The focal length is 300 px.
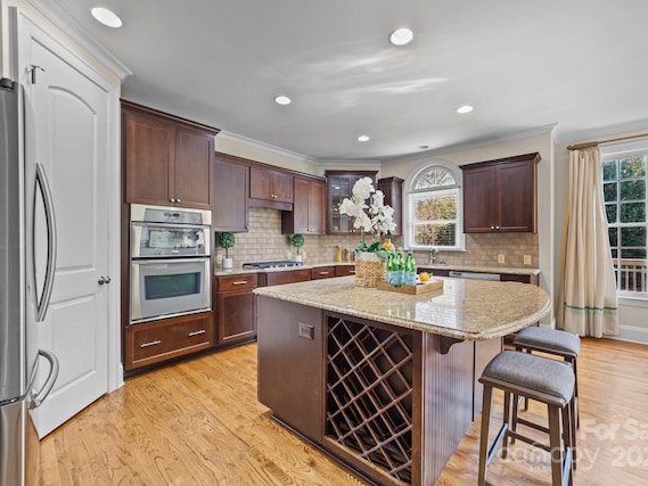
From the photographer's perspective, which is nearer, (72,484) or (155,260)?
(72,484)

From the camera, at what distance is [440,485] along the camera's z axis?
1550 millimetres

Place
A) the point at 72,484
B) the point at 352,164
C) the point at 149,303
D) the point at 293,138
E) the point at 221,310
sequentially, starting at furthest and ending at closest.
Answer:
the point at 352,164
the point at 293,138
the point at 221,310
the point at 149,303
the point at 72,484

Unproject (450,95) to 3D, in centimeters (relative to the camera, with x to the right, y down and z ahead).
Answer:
(123, -144, 291)

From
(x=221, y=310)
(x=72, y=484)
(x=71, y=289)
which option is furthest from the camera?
(x=221, y=310)

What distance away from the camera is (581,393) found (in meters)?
2.43

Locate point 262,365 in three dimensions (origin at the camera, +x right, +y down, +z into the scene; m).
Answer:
(-0.43, 0.87, 2.16)

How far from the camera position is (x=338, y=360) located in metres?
1.78

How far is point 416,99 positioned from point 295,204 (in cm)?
230

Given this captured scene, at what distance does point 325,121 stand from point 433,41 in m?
1.67

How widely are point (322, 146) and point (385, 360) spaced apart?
3.60 m

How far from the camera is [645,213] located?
11.8 feet

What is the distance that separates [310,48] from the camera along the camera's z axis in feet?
7.36

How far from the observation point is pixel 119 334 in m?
2.60

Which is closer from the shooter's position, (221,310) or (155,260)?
(155,260)

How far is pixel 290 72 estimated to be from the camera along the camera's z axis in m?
2.57

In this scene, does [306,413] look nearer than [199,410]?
Yes

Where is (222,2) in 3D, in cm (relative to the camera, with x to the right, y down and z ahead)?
(-60, -143, 184)

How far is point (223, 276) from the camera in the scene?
346cm

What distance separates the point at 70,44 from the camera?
6.89 ft

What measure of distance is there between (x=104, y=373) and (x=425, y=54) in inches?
139

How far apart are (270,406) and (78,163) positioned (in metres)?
2.18

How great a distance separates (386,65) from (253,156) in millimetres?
2531
